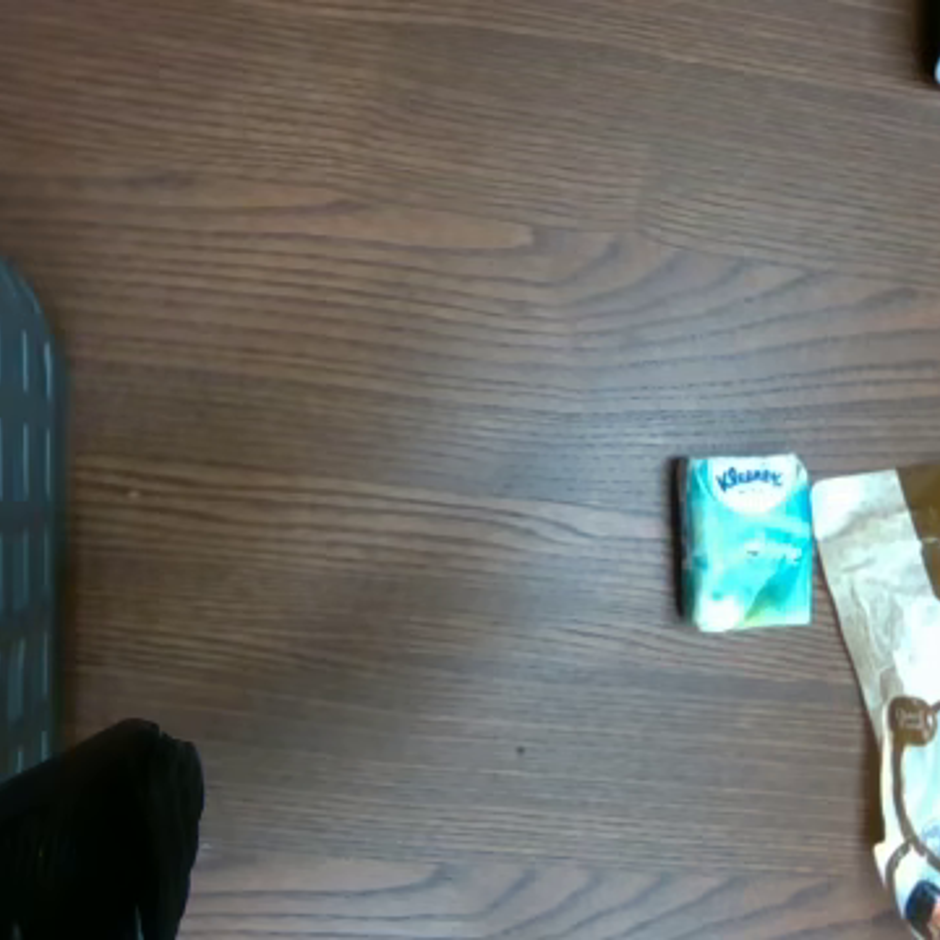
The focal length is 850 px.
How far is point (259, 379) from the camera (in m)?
0.364
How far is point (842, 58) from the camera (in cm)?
40.5
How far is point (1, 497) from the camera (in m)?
0.268
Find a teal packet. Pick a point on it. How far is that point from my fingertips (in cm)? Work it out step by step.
Where the fingertips would meet: pixel (574, 772), depth ≈ 9.5 cm
Teal packet: pixel (748, 536), depth ≈ 35.5 cm
Forward = object depth − fingertip depth = 35.5 − 9.5 = 26.0 cm
Right of the fingertips ≈ 7.0 cm
Down from the fingertips ≈ -0.7 cm
Straight-line distance = √(forward² + right² + down²) = √(26.0² + 7.0² + (-0.7)²) = 26.9 cm
